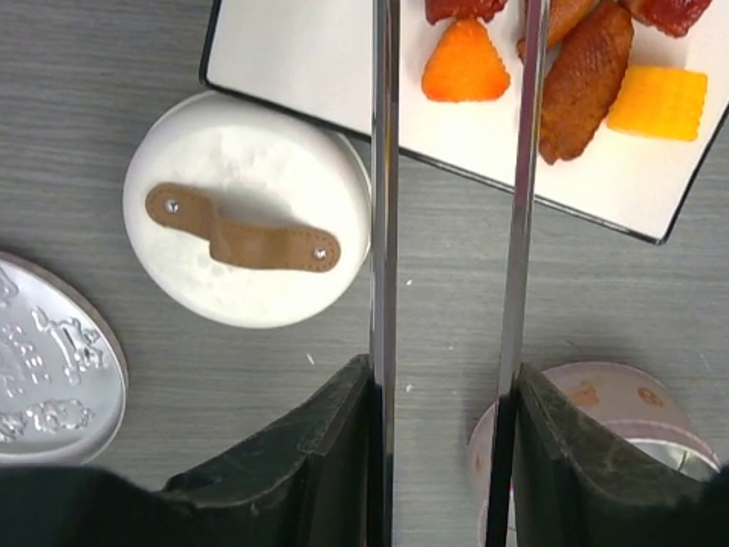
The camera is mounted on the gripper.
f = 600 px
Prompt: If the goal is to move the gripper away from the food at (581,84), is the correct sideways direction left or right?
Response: Left

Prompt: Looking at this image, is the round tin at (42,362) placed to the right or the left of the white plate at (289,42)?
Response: Left

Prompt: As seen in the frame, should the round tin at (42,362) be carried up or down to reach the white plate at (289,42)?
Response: Up

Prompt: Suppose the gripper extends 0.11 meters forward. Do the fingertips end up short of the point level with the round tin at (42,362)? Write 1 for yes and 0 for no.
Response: 0

